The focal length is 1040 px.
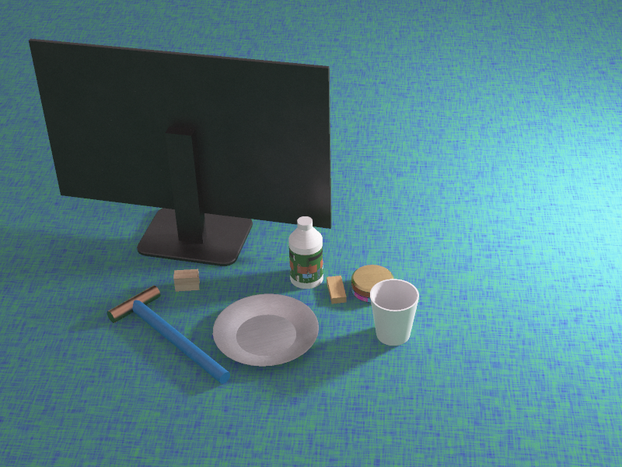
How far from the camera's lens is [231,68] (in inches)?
77.38

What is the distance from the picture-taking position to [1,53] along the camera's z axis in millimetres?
2950

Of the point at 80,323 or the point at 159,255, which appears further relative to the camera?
the point at 159,255

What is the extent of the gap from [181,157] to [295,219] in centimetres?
26.6

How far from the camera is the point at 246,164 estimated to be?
2094 mm

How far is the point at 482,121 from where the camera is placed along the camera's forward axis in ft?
8.53

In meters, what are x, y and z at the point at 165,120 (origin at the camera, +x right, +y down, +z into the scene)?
(-0.291, -0.226, 2.074)

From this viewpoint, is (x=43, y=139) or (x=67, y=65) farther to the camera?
(x=43, y=139)

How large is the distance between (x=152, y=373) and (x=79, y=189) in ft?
1.69

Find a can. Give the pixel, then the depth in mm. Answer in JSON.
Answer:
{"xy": [368, 280], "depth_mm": 2066}

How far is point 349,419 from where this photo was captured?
1823 millimetres

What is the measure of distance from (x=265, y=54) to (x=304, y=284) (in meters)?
1.01

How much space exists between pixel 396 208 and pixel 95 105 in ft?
2.27

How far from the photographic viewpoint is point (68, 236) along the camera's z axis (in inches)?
89.08

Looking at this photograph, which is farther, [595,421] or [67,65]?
[67,65]

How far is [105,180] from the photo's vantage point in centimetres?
220.5

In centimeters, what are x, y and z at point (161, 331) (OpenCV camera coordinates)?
(-28.6, 18.7, 198.8)

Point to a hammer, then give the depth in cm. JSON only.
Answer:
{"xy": [167, 331], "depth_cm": 197.9}

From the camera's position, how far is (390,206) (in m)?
2.32
